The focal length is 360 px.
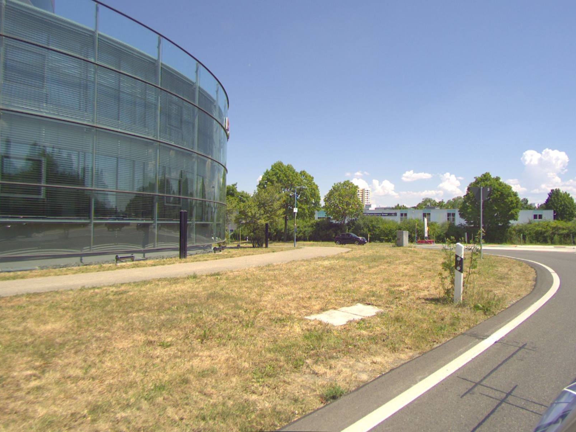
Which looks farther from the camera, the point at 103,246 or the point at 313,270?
the point at 103,246

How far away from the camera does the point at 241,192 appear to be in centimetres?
7162

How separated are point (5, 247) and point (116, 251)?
138 inches

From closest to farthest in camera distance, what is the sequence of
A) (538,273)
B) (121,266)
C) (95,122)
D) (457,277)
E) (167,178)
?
1. (457,277)
2. (538,273)
3. (121,266)
4. (95,122)
5. (167,178)

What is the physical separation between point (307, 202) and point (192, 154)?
45.9 meters

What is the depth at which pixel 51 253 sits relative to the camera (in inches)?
459

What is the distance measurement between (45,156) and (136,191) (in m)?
3.70

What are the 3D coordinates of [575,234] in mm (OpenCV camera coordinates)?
(35312, 2249, 43960)

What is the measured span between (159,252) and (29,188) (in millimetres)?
5828

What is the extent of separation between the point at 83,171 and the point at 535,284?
14.0 m

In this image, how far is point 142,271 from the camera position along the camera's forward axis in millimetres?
10136

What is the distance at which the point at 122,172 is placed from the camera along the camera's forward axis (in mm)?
14325

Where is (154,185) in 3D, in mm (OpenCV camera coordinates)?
(-5553, -1223, 14878)

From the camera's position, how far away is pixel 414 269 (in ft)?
33.8

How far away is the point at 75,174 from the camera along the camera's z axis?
12.5 metres

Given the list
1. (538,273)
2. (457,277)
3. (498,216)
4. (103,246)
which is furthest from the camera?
(498,216)

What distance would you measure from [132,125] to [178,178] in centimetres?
306

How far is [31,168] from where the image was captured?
38.1ft

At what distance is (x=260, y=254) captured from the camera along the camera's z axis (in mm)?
15860

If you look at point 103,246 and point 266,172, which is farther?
point 266,172

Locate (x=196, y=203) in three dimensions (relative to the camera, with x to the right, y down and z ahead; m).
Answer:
(-4.41, -0.56, 17.26)

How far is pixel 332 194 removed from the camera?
239 feet

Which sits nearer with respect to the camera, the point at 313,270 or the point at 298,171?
the point at 313,270
